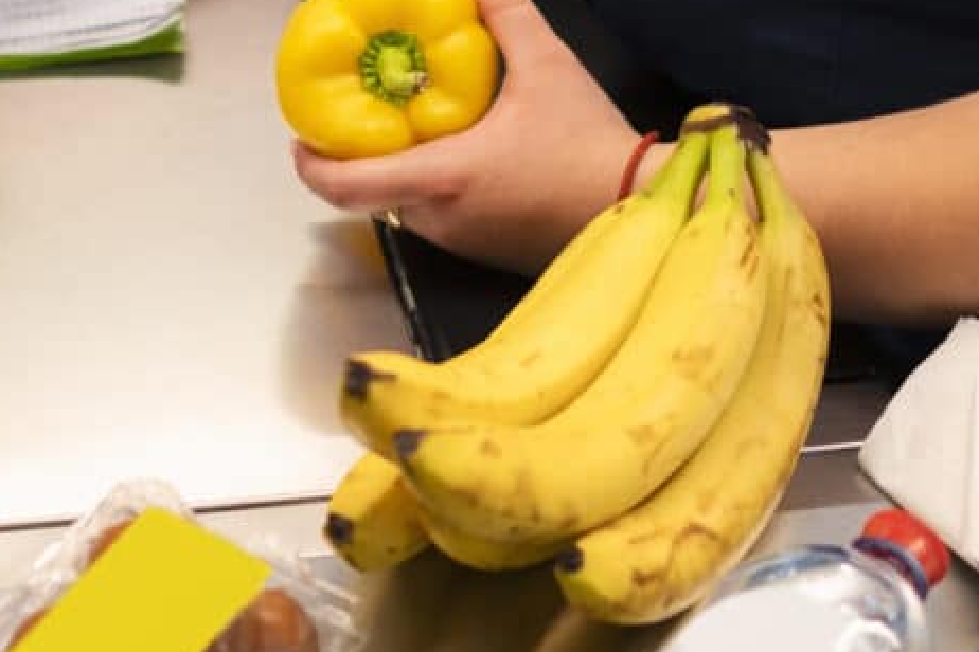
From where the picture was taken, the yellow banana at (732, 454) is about 1.34 meters away.
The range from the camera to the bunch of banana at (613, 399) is 1.31 meters.
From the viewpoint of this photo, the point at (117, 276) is 1.51 meters away.
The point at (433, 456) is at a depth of 1.25 meters.
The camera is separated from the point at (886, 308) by 1.44 meters.
